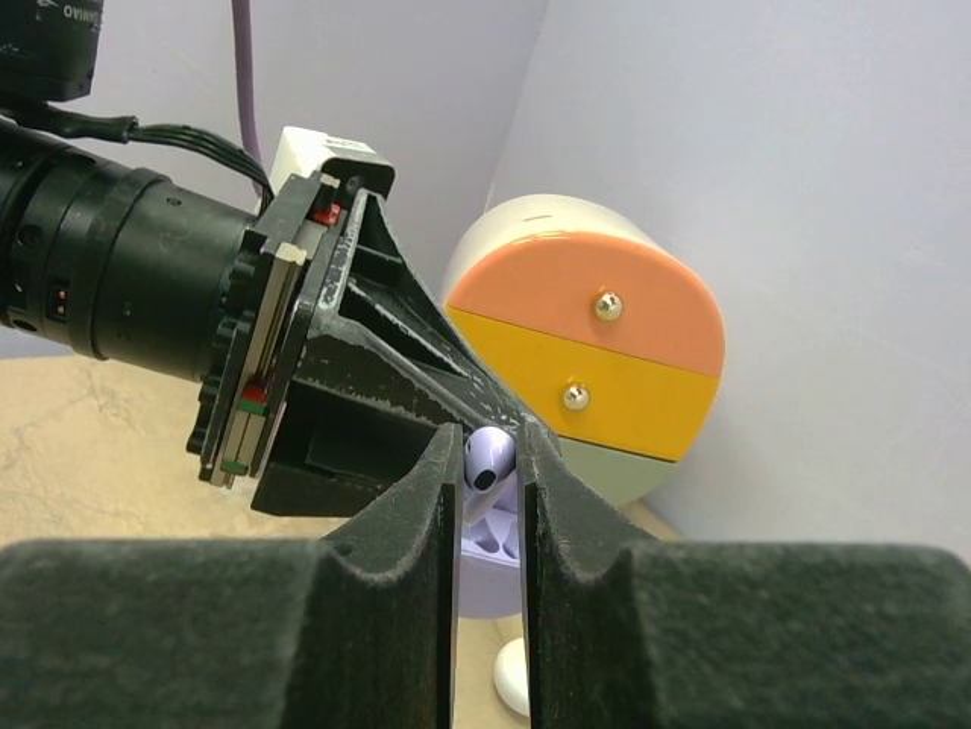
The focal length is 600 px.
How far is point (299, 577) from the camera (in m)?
0.034
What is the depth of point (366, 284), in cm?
19.4
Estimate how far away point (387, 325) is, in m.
0.171
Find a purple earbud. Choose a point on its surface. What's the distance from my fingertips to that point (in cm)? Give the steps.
Where the fingertips would meet: at (490, 436), depth: about 15.0 cm
Purple earbud: at (490, 447), depth: about 14.1 cm
Ahead = object depth - fingertip depth = 14.1 - 15.0 = -0.9 cm
Right of the fingertips: about 0.0 cm
Down from the fingertips: about 0.2 cm
Straight-line distance = sqrt(ahead^2 + right^2 + down^2) = sqrt((-0.9)^2 + 0.0^2 + 0.2^2) = 0.9 cm
